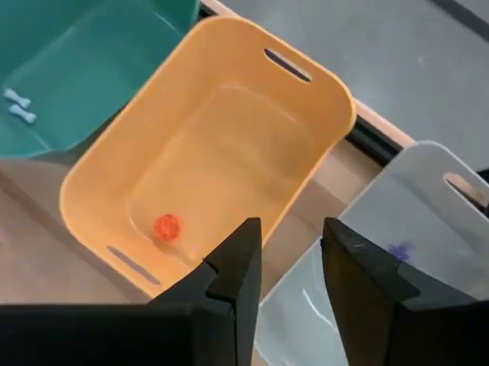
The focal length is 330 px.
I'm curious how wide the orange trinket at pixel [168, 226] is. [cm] 2.2
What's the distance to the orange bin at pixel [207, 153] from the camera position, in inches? 12.3
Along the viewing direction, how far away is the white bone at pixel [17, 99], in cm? 31.1
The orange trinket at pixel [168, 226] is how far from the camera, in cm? 28.8
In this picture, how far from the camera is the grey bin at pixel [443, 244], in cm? 30.3
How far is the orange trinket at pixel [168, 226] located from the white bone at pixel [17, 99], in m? 0.193
